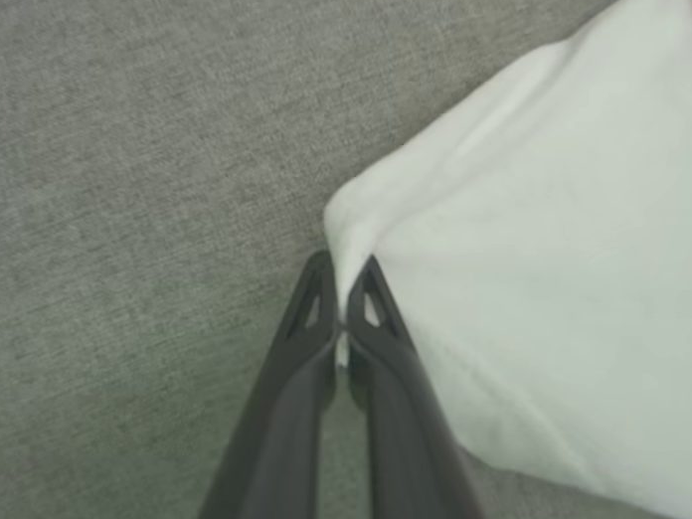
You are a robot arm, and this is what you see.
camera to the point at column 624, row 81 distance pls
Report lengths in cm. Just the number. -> 11.8
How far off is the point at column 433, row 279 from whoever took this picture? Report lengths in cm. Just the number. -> 11.0
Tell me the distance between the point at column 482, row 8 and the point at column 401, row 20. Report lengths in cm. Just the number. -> 2.1
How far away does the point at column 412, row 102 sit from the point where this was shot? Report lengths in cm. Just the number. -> 11.8
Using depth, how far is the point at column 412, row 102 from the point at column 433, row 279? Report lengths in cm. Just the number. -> 4.4
